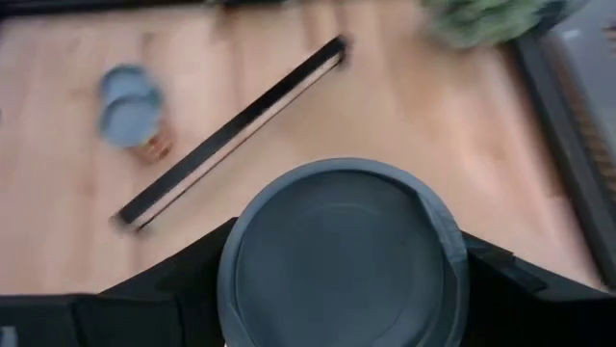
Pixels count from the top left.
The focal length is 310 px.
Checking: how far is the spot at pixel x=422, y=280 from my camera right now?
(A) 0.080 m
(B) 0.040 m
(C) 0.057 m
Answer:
A
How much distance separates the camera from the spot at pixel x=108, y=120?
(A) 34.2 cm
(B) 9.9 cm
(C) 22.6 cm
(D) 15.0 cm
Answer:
A
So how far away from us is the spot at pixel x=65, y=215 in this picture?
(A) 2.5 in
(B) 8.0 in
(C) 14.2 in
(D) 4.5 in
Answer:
C
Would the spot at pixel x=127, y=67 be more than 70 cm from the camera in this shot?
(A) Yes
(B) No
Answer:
B
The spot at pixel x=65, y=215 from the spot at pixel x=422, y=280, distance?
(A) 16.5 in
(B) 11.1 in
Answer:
A
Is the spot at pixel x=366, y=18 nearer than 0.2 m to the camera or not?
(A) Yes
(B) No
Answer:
B
